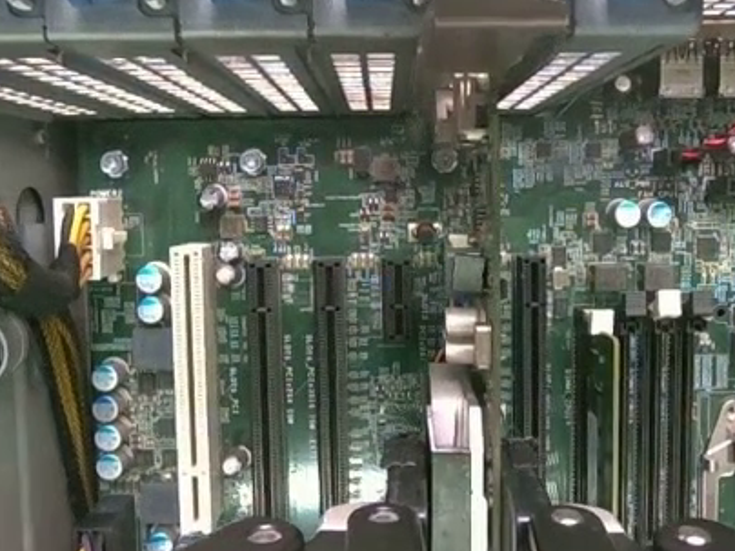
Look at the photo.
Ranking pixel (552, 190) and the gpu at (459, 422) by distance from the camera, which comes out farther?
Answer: Pixel (552, 190).
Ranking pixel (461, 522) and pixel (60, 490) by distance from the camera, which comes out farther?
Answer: Pixel (60, 490).
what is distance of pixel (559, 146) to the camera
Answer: Approximately 0.217 m.
